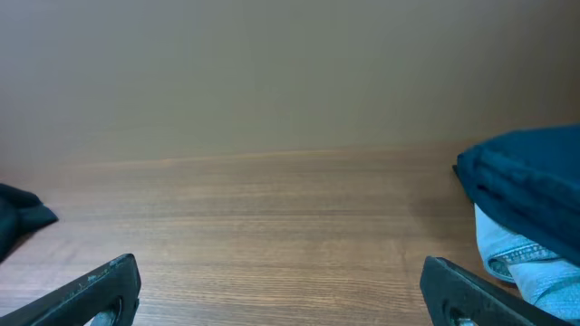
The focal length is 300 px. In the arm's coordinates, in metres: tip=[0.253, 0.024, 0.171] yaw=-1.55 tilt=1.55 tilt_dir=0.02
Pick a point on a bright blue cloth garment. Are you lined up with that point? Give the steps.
Bright blue cloth garment: pixel (520, 262)
Going straight down, the gripper lands: below the image
Gap right in the image: about 0.191 m
Gap up in the image: about 0.124 m
Image right, in the arm's axes = (cos(yaw), sin(yaw)) = (cos(-1.55), sin(-1.55)) = (0.021, -1.000)
Image up, in the arm's axes = (-sin(yaw), cos(yaw)) = (1.000, 0.021)
Move = gap right * image right + gap up * image up = 0.191 * (0.021, -1.000) + 0.124 * (1.000, 0.021) = (0.128, -0.188) m
Target = tip + move = (0.253, 0.024) + (0.128, -0.188) = (0.381, -0.164) m
Length of the move = sqrt(0.128^2 + (-0.188)^2) = 0.227 m
Lined up (within 0.02 m)? 0.227 >= 0.02, so no
